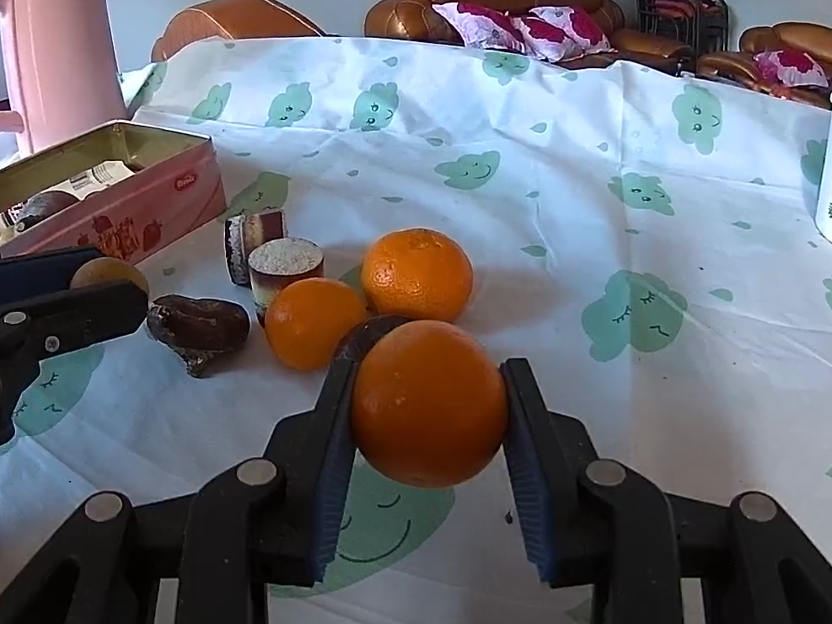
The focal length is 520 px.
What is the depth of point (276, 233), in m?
0.24
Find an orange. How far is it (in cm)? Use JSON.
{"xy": [430, 406], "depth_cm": 9.7}
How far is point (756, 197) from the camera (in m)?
0.34
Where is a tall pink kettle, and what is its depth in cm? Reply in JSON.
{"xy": [61, 68], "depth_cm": 41.4}
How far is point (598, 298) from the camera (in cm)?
22.9
